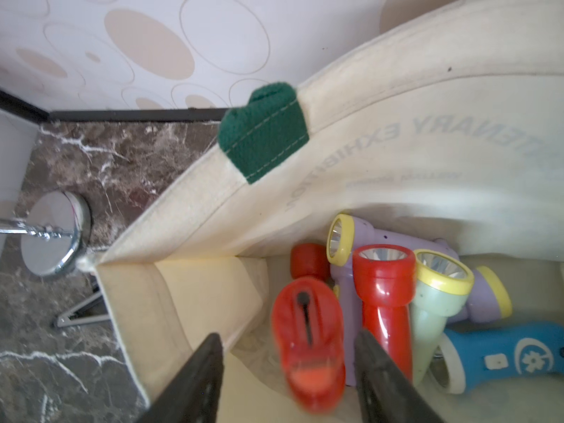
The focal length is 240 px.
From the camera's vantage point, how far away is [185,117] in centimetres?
41.8

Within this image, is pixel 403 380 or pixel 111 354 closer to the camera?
pixel 403 380

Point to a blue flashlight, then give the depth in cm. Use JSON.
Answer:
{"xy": [514, 351], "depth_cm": 19.7}

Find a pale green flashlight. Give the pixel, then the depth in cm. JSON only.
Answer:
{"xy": [431, 303], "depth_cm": 17.6}

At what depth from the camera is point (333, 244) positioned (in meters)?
0.227

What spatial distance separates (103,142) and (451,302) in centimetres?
56.6

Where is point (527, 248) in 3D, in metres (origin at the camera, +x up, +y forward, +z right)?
(-0.032, 0.214, 0.228)

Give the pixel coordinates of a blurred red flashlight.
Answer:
(308, 340)

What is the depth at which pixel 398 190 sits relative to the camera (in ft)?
0.624

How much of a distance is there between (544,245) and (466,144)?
150 millimetres

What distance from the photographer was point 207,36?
280mm

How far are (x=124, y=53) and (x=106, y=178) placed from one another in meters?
0.206

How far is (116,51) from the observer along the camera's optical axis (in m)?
0.331

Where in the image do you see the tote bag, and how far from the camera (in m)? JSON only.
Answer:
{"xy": [207, 205], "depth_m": 0.114}

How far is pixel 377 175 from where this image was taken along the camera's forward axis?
178 millimetres

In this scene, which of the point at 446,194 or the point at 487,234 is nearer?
the point at 446,194

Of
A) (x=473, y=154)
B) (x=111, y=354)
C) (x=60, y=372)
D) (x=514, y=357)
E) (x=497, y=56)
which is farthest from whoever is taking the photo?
(x=60, y=372)

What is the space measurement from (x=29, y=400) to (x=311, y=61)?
65.6 cm

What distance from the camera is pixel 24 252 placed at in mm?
436

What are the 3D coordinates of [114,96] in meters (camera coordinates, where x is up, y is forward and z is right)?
(0.197, 0.441, -0.307)

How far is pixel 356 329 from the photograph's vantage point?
21.0 cm
